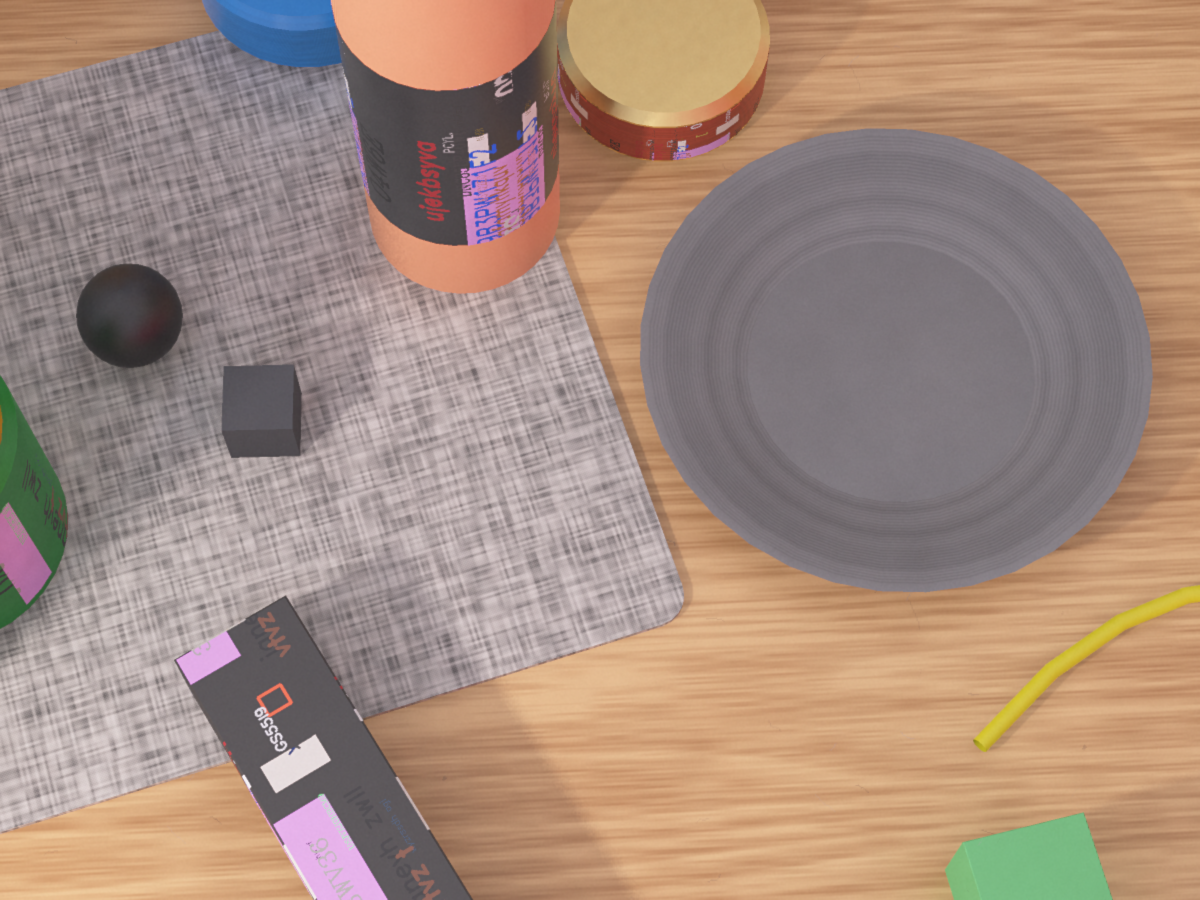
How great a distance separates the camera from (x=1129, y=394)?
87.7 centimetres

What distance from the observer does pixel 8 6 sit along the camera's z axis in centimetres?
96.3

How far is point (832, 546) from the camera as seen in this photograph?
85.6cm

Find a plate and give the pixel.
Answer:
(896, 360)

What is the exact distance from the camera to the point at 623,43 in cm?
91.7

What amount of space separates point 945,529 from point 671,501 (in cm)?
10.3

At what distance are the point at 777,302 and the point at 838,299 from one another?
0.024m

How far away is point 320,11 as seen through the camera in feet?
3.014

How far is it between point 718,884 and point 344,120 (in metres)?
0.343

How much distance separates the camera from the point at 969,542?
85.8cm

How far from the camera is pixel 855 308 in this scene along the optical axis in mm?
907

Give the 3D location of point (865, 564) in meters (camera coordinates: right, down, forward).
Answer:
(0.097, 0.042, 0.851)

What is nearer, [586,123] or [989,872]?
[989,872]

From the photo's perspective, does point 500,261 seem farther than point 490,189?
Yes

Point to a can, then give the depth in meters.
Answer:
(662,72), 0.912 meters

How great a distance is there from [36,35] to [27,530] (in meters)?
0.247

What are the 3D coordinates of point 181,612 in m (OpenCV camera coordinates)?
(-0.155, 0.060, 0.858)

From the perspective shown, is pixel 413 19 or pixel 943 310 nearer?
pixel 413 19

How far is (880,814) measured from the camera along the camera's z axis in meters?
0.833
